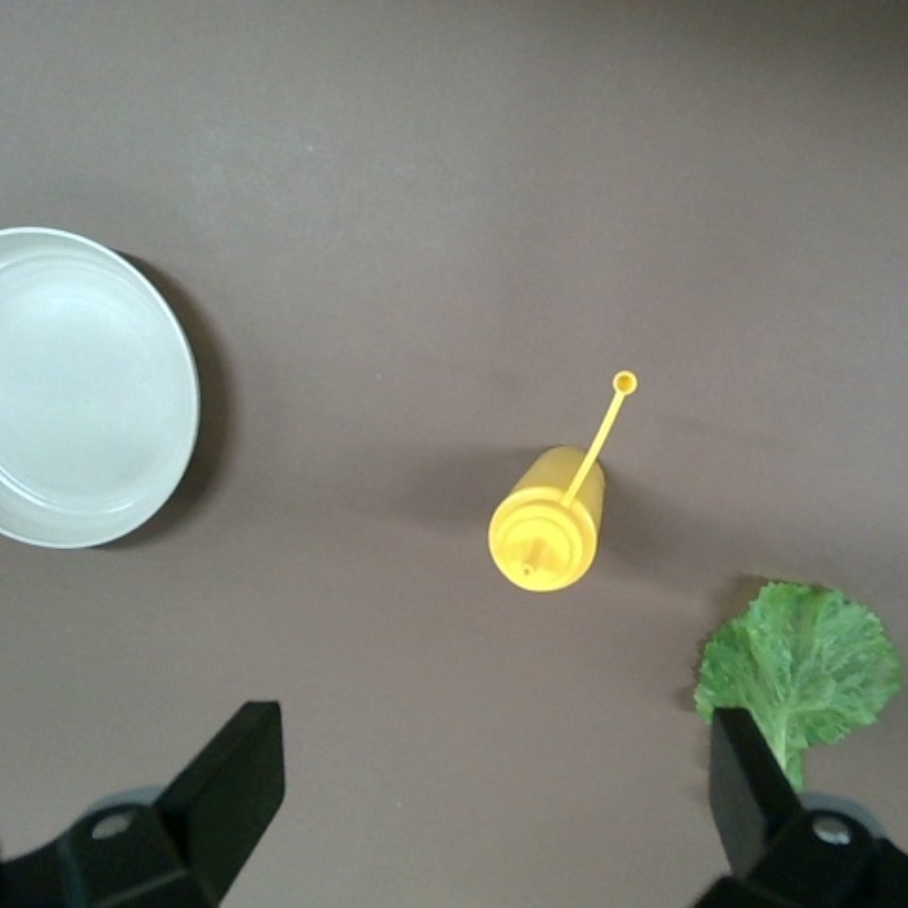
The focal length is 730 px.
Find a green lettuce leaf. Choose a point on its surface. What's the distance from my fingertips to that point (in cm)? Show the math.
Where the fingertips would meet: pixel (503, 723), depth: about 16.4 cm
Green lettuce leaf: pixel (808, 661), depth: about 44.2 cm
Forward = object depth - fingertip depth = 44.2 - 16.4 = 27.8 cm
Right of the fingertips: about 16.7 cm
Down from the fingertips: about 6.4 cm
Distance = sqrt(forward^2 + right^2 + down^2) = sqrt(27.8^2 + 16.7^2 + 6.4^2) = 33.1 cm
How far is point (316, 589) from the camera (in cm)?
48.4
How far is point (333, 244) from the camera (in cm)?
44.8
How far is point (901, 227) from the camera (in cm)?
41.6
